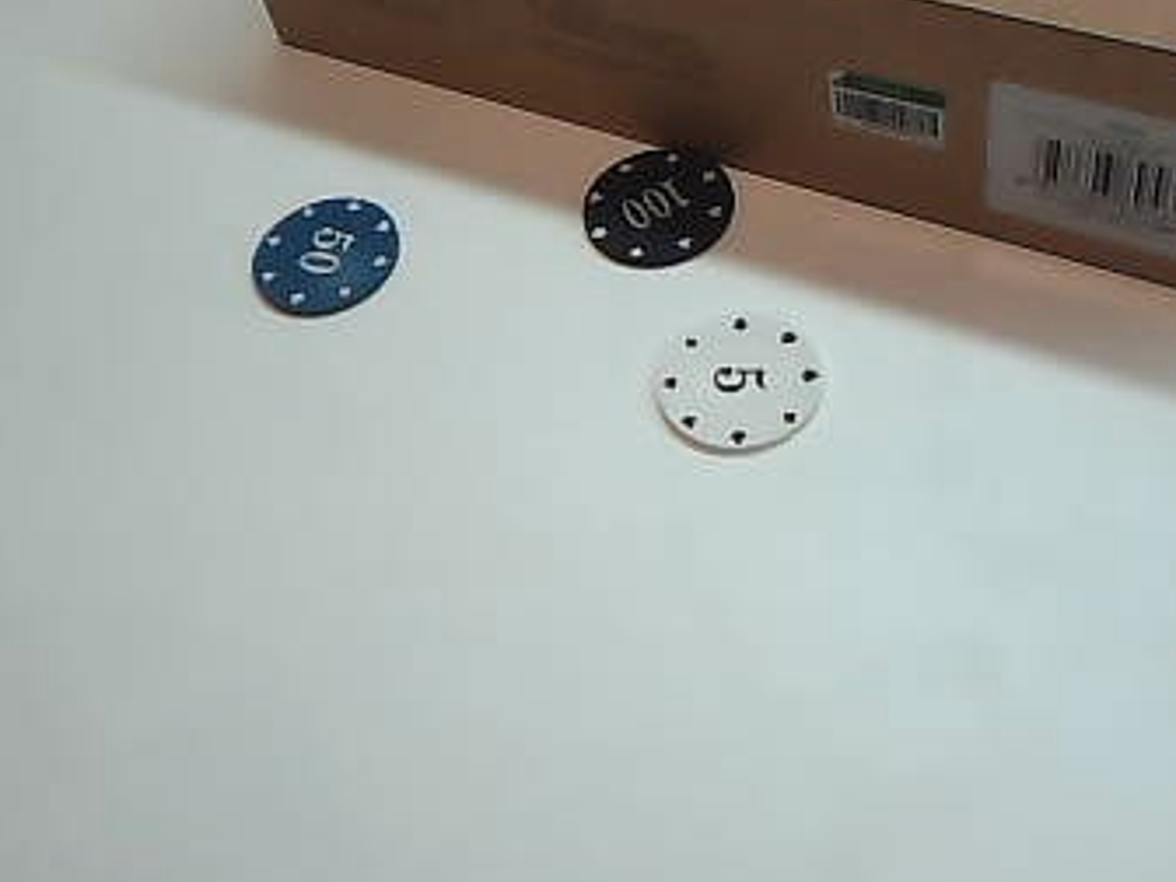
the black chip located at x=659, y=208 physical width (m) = 0.038
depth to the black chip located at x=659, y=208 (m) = 0.402
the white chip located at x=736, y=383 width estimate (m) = 0.040
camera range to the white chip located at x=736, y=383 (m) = 0.365
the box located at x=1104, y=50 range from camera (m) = 0.325
